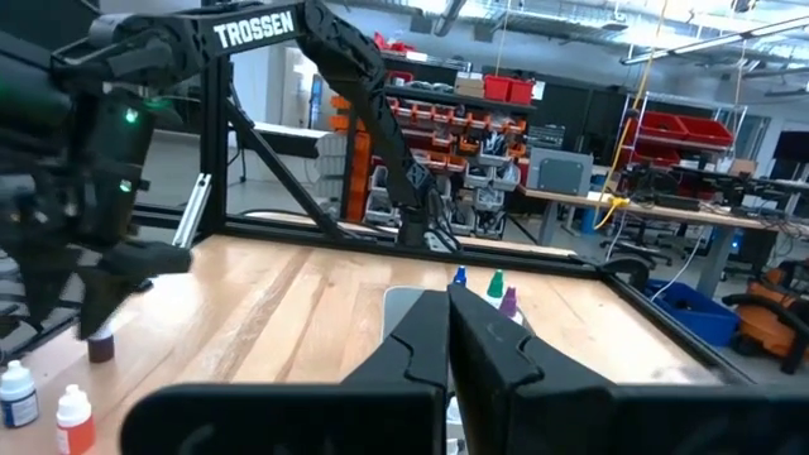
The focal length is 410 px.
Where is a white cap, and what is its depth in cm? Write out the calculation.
Location: (73, 412)
Opposite edges: (74, 384), (74, 425)
Apparent size = 425 - 384 = 41 px
Actual size ≈ 2.7 cm
Depth = focal length * actual size / apparent size = 410 * 2.7 / 41 = 27.0 cm
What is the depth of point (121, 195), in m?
0.321
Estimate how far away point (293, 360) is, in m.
0.410
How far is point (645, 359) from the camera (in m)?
0.505
